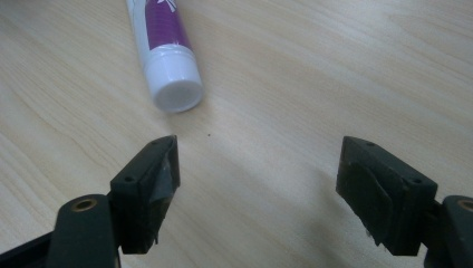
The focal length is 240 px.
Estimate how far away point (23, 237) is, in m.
0.122
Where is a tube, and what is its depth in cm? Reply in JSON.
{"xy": [166, 55], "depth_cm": 11.9}
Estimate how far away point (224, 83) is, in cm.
14.7
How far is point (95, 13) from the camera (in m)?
0.183
